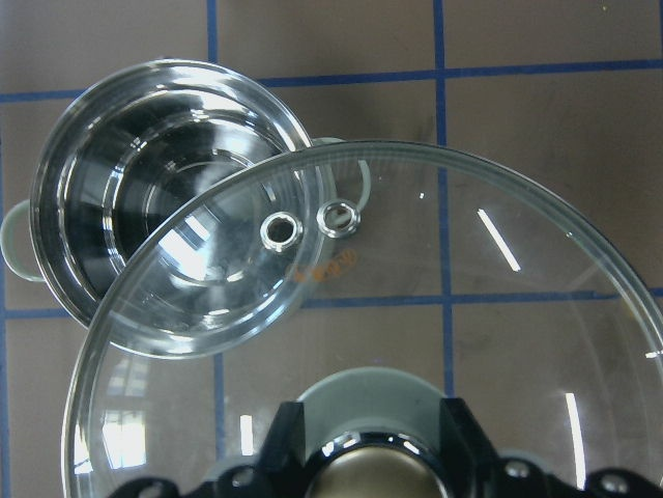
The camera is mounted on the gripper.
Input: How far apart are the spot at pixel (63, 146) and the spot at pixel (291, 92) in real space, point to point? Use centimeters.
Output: 22.2 centimeters
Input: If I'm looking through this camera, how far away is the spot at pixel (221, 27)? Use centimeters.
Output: 50.2 centimeters
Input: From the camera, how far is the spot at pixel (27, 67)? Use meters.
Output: 0.512 meters
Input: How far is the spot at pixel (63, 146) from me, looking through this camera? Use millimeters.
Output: 382 millimeters
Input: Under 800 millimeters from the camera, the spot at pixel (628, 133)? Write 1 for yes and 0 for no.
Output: 1
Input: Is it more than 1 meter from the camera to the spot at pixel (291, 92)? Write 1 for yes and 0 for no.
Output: 0
